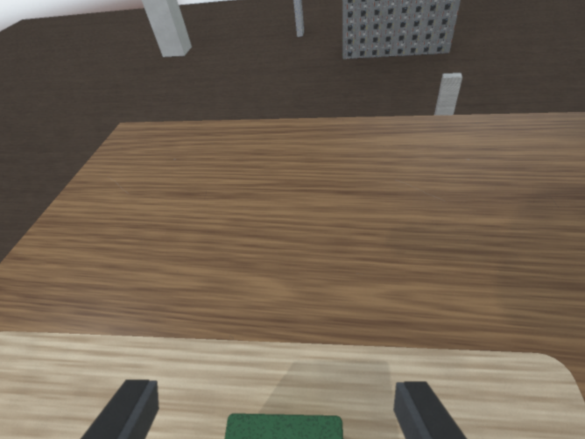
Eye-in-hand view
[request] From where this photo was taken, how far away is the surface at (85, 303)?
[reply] Roughly 28 centimeters.
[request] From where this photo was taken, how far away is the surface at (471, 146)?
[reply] Roughly 35 centimeters.
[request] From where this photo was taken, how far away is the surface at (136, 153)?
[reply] Roughly 42 centimeters.
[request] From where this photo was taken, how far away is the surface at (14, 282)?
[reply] Roughly 30 centimeters.
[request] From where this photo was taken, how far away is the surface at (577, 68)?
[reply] Roughly 217 centimeters.
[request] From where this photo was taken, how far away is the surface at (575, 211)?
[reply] Roughly 29 centimeters.
